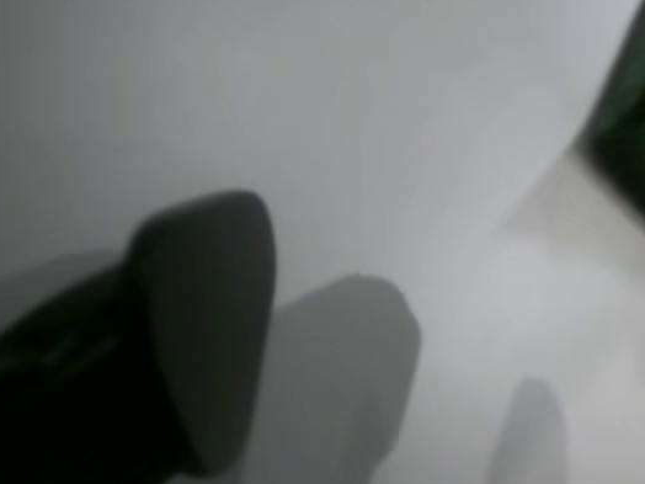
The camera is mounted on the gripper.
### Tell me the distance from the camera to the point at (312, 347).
0.164 m

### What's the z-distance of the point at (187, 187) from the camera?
0.168 m

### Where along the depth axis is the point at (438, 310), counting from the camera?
0.170 m

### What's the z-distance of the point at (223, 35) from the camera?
0.176 m

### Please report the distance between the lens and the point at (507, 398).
0.167 m

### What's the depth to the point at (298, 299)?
0.166 m

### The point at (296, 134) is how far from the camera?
0.174 m

